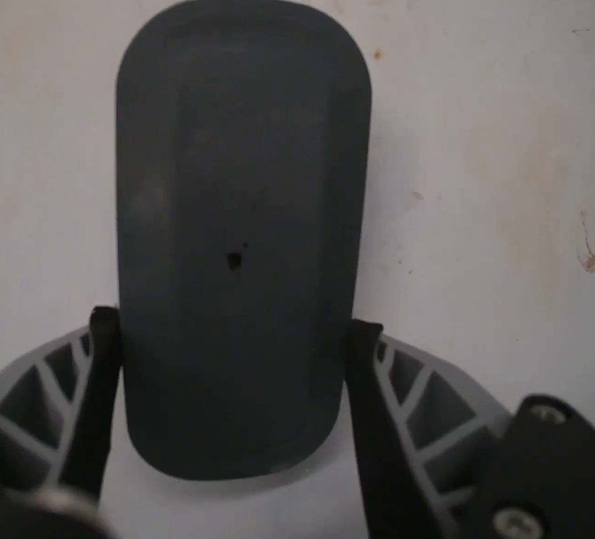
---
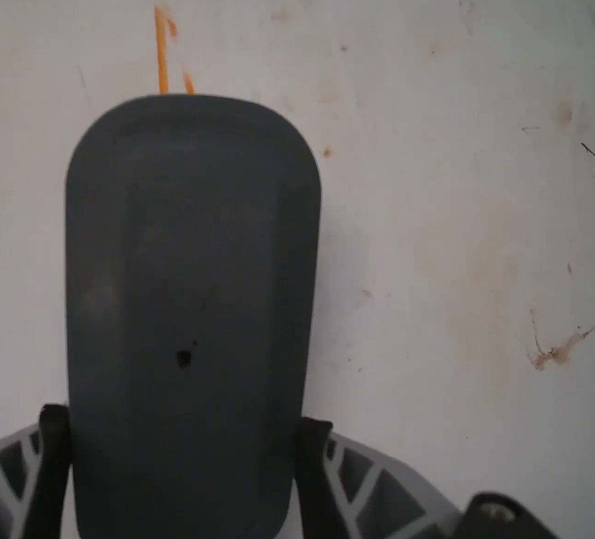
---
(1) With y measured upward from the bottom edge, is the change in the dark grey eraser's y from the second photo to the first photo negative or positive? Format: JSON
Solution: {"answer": "positive"}
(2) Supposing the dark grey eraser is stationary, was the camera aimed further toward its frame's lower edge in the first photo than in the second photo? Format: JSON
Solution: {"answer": "yes"}
